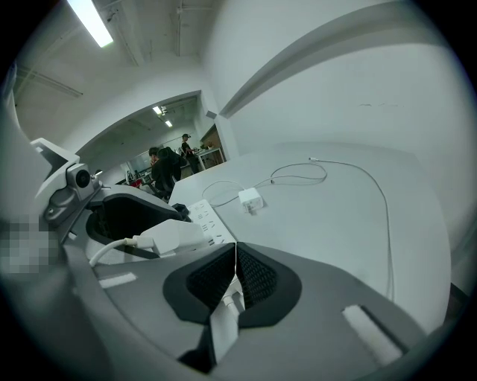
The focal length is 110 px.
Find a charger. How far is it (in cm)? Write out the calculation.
Location: (250, 199)
Endpoints: (241, 203), (260, 195)
Span in pixels = sqrt((260 - 241)^2 + (203 - 195)^2) = 21 px
Real span: about 4.4 cm
Depth = focal length * real span / span in pixels = 110 * 4.4 / 21 = 23.0 cm
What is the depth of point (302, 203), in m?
0.216
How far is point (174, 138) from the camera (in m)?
4.646
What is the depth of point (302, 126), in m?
0.843
